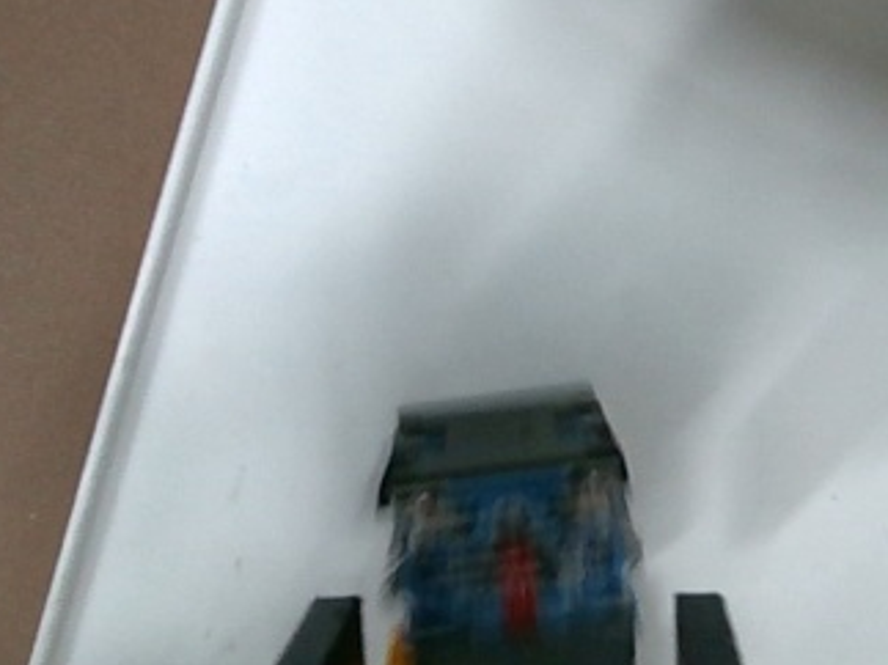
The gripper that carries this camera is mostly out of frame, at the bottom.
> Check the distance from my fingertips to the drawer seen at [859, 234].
The gap is 10.3 cm.
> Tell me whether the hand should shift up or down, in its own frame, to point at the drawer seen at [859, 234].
The gripper should go up.
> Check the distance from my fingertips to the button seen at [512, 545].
The gap is 1.7 cm.
